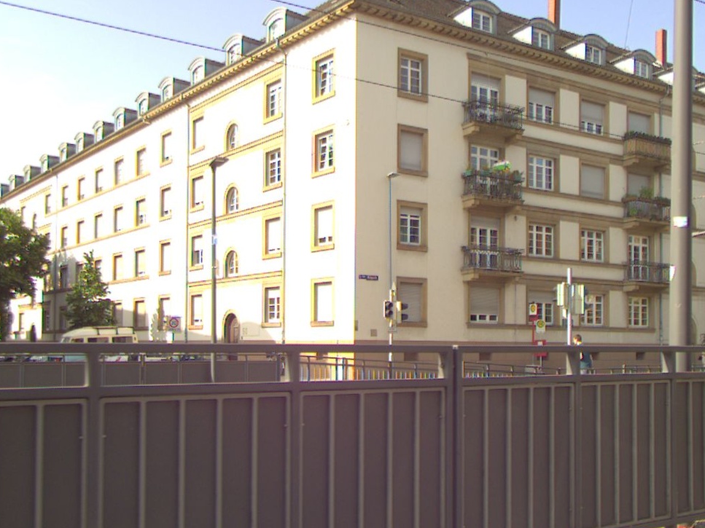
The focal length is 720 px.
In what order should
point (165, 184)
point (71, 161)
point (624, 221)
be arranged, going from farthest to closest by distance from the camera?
1. point (71, 161)
2. point (165, 184)
3. point (624, 221)

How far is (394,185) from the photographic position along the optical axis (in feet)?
102

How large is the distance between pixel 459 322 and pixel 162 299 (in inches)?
751

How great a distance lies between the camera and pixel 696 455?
3.79m

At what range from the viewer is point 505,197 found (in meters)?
33.8

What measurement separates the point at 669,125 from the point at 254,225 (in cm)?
3174

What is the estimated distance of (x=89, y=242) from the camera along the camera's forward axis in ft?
170

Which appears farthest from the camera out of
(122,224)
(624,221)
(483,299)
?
(122,224)

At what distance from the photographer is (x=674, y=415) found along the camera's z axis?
3.63 metres

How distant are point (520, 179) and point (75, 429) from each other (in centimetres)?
2838

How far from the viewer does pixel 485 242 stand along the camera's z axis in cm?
3395

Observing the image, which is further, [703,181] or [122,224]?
[122,224]

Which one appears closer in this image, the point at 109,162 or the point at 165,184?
the point at 165,184

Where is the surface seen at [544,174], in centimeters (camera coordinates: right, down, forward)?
(972, -432, 3762)

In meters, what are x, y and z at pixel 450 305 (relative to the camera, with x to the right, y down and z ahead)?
(4.32, 1.82, 32.34)

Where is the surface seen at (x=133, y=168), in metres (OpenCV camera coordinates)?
(-14.32, -5.95, 46.81)

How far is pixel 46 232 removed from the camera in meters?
60.4

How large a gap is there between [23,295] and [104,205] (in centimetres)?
1921

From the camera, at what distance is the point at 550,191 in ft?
119

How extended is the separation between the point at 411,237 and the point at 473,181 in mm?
3818

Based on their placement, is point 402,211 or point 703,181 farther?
point 703,181

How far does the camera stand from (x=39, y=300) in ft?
196

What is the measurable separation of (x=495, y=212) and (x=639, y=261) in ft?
30.5
